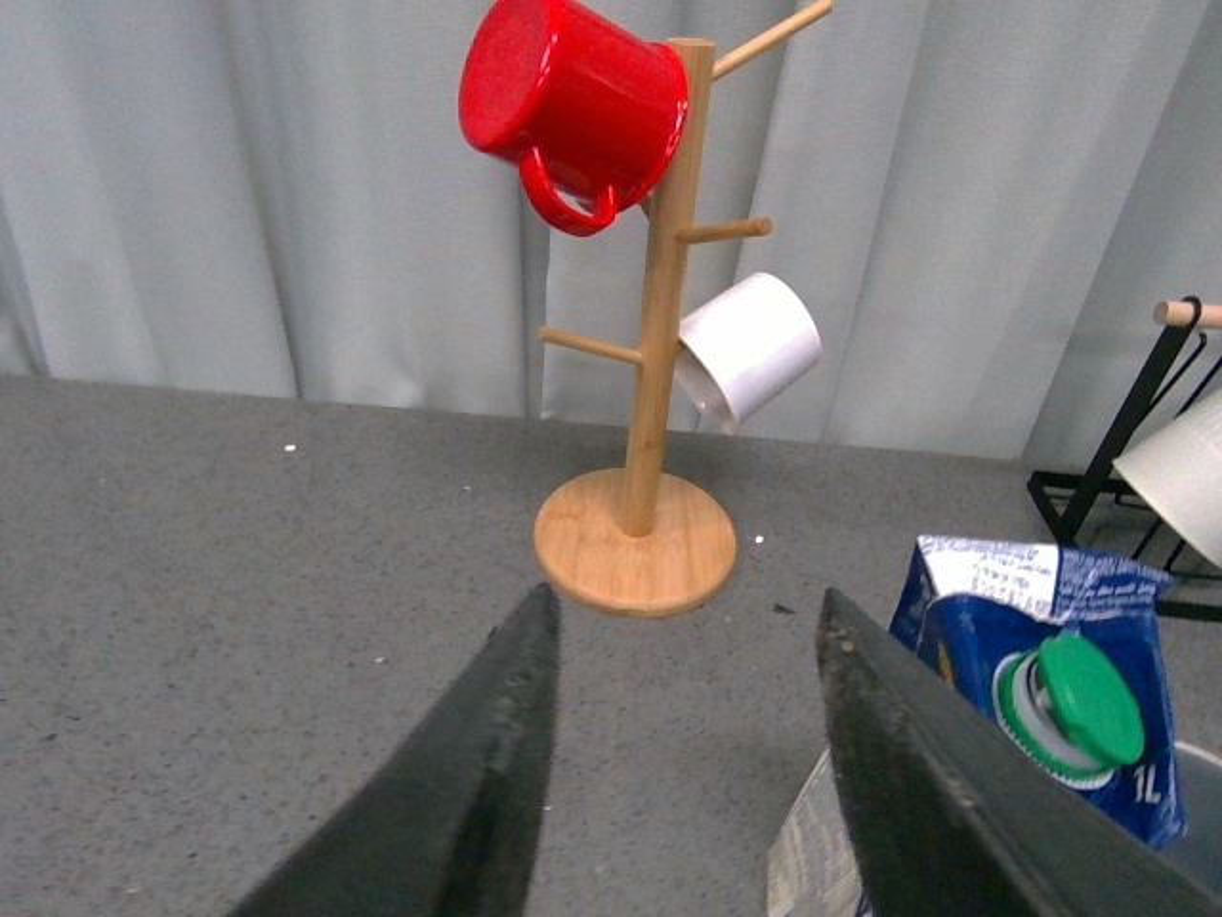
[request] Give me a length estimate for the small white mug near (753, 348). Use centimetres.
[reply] 8.8 cm.
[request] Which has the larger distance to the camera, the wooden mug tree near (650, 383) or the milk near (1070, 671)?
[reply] The wooden mug tree.
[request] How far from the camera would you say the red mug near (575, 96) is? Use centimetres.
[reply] 28.3 cm.
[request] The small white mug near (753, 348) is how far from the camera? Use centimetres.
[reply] 40.1 cm.
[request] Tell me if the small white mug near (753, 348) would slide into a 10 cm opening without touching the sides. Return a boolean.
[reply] True
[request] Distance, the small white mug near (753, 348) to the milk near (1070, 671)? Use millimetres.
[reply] 257 mm.
